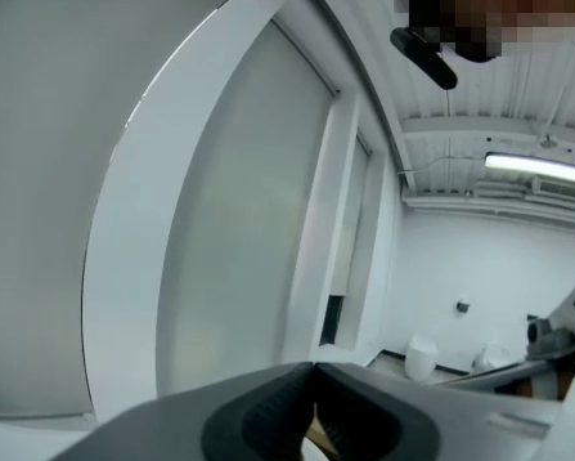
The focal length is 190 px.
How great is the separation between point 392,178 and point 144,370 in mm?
2993

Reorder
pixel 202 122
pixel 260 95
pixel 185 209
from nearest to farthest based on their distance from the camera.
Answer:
pixel 202 122 → pixel 185 209 → pixel 260 95

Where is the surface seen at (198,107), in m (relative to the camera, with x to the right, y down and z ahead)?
(-0.295, -0.414, 0.592)

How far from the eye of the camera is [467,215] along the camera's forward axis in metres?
2.526

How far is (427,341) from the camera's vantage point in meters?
2.091

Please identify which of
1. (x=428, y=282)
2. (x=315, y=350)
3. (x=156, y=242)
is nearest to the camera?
(x=156, y=242)

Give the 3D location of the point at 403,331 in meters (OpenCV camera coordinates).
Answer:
(1.960, 1.661, 2.611)

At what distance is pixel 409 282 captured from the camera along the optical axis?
9.232ft

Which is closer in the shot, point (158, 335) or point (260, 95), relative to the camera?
point (158, 335)

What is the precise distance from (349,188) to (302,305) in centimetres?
125.0

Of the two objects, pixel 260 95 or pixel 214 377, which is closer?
pixel 214 377

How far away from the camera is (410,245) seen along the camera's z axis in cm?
299.5

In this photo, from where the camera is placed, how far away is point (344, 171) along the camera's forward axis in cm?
130.2

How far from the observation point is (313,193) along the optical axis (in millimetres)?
1363

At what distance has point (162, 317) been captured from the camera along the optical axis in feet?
2.105

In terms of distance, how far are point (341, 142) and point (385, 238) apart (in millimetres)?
1404

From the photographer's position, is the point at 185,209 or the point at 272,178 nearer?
the point at 185,209

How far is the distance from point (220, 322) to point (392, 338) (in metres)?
3.140

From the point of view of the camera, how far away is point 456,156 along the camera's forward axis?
202.8 cm

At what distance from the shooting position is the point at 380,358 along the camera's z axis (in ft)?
8.153

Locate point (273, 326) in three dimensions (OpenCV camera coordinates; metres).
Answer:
(-0.098, 0.592, 1.103)

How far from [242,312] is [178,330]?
13.32 inches

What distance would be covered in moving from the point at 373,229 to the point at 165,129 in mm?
1960
